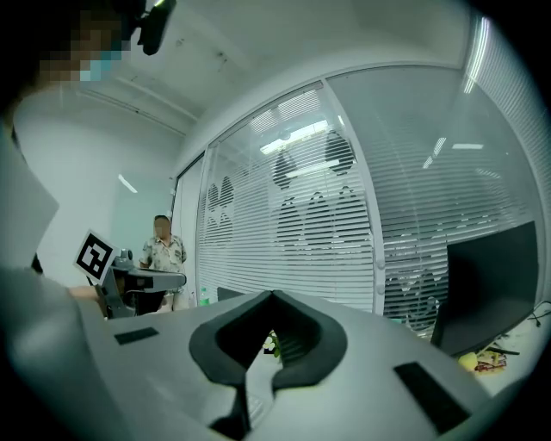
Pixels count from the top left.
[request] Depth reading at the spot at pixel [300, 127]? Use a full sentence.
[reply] The camera depth at the spot at pixel [300, 127] is 65.5 centimeters.
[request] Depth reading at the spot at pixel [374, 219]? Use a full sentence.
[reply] The camera depth at the spot at pixel [374, 219] is 40.3 centimeters.
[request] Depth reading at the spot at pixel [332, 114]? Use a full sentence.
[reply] The camera depth at the spot at pixel [332, 114] is 55.6 centimeters.
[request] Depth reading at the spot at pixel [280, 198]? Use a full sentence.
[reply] The camera depth at the spot at pixel [280, 198] is 67.3 centimeters.
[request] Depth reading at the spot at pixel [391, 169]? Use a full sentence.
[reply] The camera depth at the spot at pixel [391, 169] is 40.0 centimeters.
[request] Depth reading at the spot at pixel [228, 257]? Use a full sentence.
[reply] The camera depth at the spot at pixel [228, 257] is 80.7 centimeters.
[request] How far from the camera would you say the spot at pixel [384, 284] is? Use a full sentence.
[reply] The photo places the spot at pixel [384, 284] at a depth of 35.0 centimeters.
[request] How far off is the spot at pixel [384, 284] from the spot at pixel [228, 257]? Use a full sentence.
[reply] Between the spot at pixel [228, 257] and the spot at pixel [384, 284], the distance is 82.6 centimeters.
